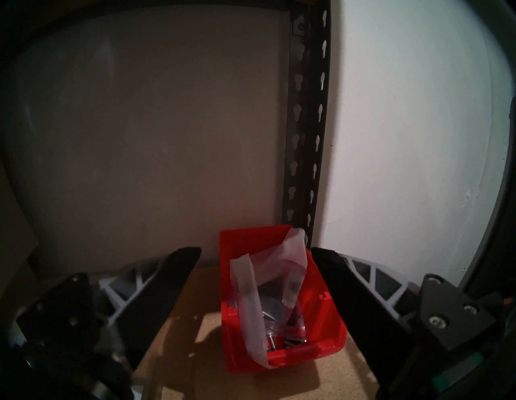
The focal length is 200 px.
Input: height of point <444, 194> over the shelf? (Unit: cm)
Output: 7.5 cm
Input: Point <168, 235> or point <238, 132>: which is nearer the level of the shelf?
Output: point <168, 235>
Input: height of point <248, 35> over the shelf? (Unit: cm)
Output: 32.2 cm
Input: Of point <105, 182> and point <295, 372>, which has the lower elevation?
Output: point <295, 372>
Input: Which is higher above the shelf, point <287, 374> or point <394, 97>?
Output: point <394, 97>
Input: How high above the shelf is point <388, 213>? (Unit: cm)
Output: 4.9 cm
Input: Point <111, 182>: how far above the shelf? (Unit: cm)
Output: 14.4 cm
